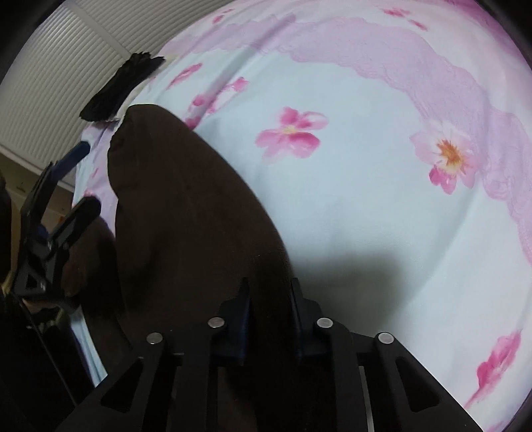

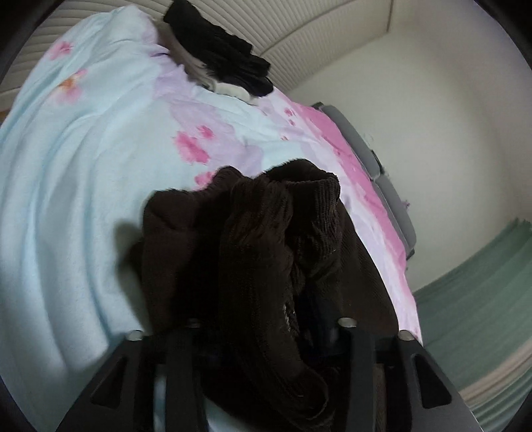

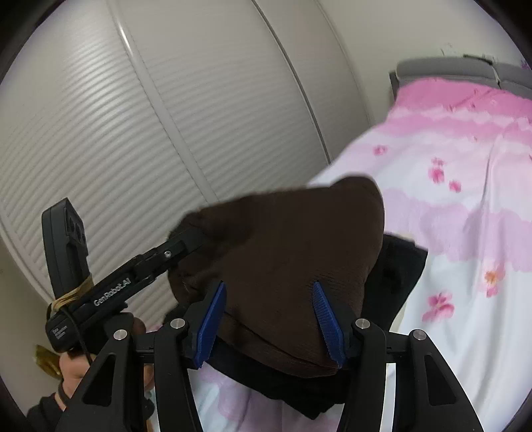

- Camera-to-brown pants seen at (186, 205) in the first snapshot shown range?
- 158 mm
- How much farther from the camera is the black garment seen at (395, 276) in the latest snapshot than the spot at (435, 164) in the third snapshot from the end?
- 68 mm
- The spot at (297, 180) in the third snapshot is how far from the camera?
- 1270 mm
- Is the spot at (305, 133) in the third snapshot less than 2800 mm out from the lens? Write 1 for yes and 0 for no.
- 1
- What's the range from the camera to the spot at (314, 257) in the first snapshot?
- 127 mm
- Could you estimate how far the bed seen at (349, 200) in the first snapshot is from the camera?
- 121 mm
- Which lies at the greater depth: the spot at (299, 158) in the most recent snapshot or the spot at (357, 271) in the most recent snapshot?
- the spot at (299, 158) in the most recent snapshot
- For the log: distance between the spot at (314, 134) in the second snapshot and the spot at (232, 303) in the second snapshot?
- 1074 mm
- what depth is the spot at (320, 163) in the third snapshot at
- 1380 mm
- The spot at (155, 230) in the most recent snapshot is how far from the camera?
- 771 mm
